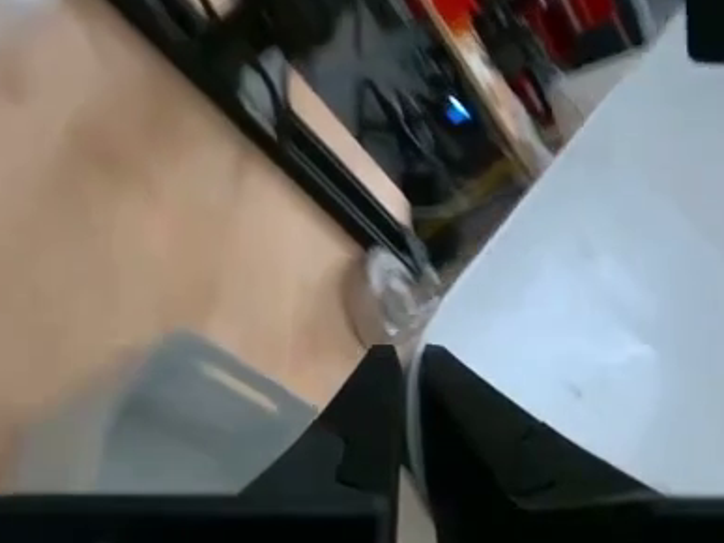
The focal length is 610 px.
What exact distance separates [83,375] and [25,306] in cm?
4.7

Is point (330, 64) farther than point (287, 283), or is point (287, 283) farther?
point (330, 64)

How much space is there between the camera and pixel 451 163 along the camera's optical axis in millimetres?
3543

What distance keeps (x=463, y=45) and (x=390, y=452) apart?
8.493 feet

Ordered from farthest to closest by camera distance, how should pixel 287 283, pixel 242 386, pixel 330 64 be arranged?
1. pixel 330 64
2. pixel 287 283
3. pixel 242 386

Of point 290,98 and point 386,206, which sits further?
point 386,206

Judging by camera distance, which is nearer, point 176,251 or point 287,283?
point 176,251

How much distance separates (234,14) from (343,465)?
502 mm

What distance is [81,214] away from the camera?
0.36 metres

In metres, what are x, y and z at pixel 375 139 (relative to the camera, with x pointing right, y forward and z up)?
(0.072, 3.422, 0.747)

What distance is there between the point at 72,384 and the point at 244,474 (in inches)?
4.24

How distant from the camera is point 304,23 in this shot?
0.47 meters

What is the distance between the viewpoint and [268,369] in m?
0.46

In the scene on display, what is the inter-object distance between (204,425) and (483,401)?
0.863 feet

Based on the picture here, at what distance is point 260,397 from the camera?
11.87 inches

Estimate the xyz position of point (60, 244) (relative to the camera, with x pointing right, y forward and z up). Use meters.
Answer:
(-0.175, 0.343, 0.016)

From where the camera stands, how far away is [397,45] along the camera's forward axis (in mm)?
3081

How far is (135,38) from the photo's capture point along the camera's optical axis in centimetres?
48.3

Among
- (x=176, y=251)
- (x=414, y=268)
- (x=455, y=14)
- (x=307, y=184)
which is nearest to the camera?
(x=176, y=251)

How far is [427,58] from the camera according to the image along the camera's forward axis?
3.68 metres

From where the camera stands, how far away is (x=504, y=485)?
0.06 meters

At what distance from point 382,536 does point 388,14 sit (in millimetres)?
4695

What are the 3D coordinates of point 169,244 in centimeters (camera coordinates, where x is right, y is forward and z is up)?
(-13.6, 42.0, 1.9)
